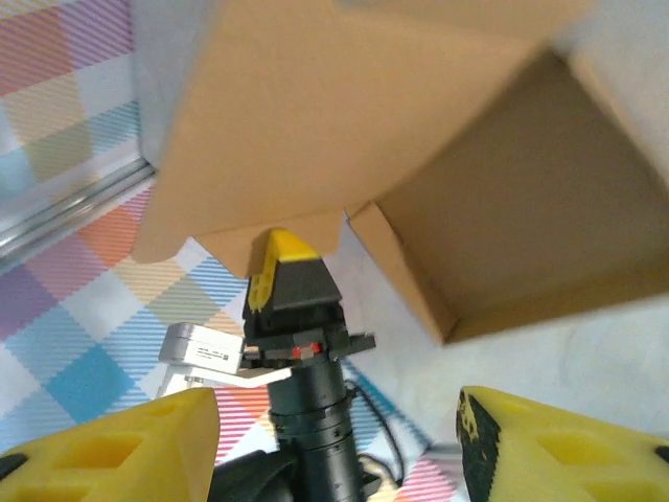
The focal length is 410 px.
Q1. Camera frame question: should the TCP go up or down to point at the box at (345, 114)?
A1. up

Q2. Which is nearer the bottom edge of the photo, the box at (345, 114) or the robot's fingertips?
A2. the robot's fingertips

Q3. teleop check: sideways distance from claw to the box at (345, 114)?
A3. right by 0.6 centimetres

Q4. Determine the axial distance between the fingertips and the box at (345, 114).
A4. 14.9 centimetres

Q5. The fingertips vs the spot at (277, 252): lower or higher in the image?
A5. lower

